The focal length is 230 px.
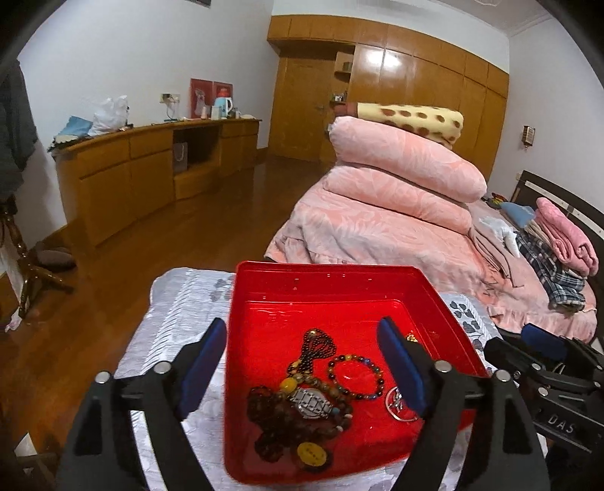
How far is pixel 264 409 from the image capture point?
0.554 feet

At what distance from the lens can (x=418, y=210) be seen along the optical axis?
0.78 meters

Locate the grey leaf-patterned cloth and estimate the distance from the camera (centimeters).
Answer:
(181,302), 27.4 centimeters

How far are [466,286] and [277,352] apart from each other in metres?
0.70

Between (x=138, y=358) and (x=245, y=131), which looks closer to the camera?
(x=138, y=358)

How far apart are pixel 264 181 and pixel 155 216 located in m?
1.23

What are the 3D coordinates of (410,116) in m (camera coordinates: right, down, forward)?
(0.400, -0.521, 0.678)

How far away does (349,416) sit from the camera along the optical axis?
0.18 metres

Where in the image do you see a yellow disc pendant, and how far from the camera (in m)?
(311, 451), 0.143 m

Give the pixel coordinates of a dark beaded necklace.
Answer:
(317, 345)

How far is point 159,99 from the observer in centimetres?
135.8

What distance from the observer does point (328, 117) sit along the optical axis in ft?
10.15

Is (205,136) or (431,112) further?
(205,136)

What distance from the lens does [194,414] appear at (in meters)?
0.16

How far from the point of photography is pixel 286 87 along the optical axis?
3.02m

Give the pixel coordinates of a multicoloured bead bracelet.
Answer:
(356, 375)

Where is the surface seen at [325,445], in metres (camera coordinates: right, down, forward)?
(0.021, 0.167, 0.156)

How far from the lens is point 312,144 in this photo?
11.119ft

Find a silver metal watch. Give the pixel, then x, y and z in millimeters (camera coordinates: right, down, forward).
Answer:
[311,402], at (8, 129, 178)

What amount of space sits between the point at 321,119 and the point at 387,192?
3.04 m

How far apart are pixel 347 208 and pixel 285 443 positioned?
0.72 m

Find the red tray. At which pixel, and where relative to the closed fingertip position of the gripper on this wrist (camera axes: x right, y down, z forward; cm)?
[328, 281], offset (3.4, -0.4, 16.5)

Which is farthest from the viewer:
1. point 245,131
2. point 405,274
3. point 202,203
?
point 245,131
